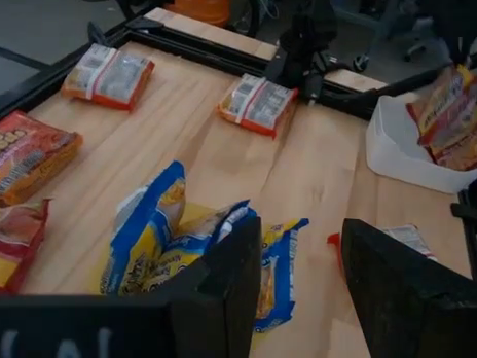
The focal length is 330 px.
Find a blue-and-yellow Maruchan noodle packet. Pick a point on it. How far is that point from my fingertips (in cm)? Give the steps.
Where the fingertips would meet: at (305, 234), depth ≈ 11.0 cm
Blue-and-yellow Maruchan noodle packet: at (276, 306), depth ≈ 28.6 cm
Ahead = object depth − fingertip depth = 28.6 − 11.0 = 17.6 cm
Right of the fingertips ≈ -0.9 cm
Down from the fingertips ≈ 9.3 cm
Distance = √(ahead² + right² + down²) = √(17.6² + (-0.9)² + 9.3²) = 19.9 cm
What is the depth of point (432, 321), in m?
0.057
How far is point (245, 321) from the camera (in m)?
0.079
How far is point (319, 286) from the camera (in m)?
0.421
